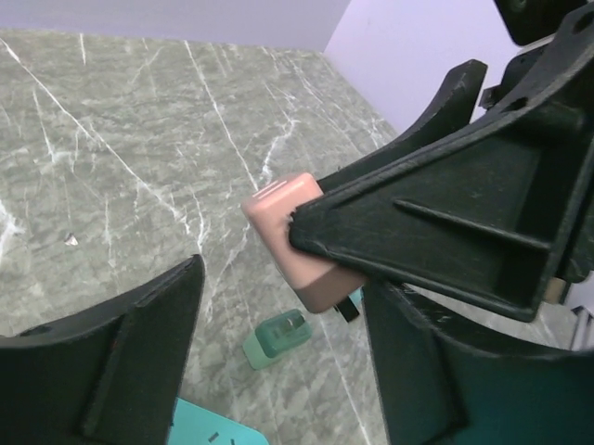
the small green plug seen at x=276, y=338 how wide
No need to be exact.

Looks like 3 cm.

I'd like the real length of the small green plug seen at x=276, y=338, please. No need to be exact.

Probably 6 cm.

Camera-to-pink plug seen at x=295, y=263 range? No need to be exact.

Depth: 12 cm.

